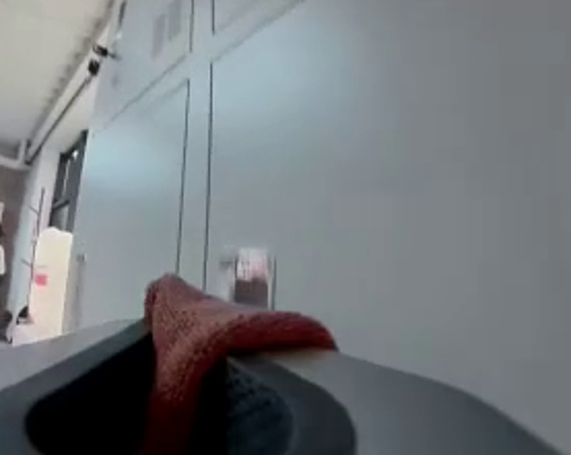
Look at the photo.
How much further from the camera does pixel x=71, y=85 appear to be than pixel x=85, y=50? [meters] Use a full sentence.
Relative to the camera, pixel x=71, y=85 is deeper than pixel x=85, y=50 by 0.27 meters.

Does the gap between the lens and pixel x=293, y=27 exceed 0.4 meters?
No

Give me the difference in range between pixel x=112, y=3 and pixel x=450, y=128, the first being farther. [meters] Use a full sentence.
Along the optical axis, pixel x=112, y=3 is offset behind pixel x=450, y=128 by 1.36 meters.

